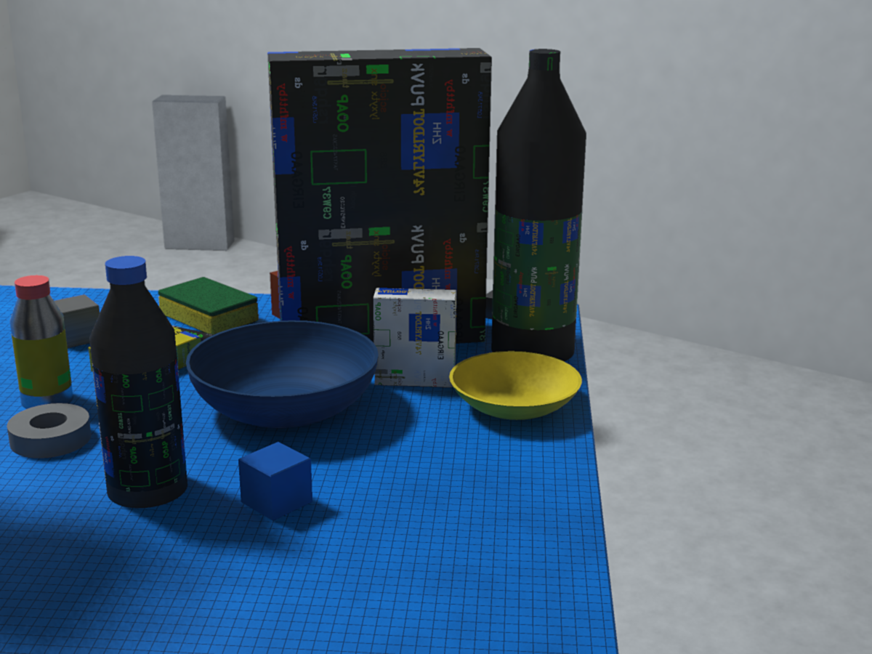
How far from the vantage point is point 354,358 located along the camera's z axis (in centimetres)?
112.7

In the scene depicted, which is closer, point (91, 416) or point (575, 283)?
point (91, 416)

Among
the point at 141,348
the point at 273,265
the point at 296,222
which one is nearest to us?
the point at 141,348

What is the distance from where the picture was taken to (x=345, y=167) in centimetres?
115.1

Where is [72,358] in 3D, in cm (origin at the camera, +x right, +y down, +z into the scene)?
(-37.6, 3.3, 120.1)

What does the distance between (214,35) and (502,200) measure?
3289 mm

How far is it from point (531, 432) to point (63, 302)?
20.89 inches

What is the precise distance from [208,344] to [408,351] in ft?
0.63

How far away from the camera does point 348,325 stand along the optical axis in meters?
1.21

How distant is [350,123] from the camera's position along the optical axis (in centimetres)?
113.6

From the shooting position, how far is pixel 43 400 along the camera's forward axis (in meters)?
1.08

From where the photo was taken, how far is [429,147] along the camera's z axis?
115.8cm

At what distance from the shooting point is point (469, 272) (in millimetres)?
1215

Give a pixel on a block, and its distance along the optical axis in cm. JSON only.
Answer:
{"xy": [78, 318], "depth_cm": 122.2}

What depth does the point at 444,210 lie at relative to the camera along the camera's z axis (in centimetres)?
118.5

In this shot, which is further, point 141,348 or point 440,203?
point 440,203

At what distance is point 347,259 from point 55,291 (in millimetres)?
414

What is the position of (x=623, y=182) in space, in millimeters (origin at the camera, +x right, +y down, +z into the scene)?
(561, -433, 3467)
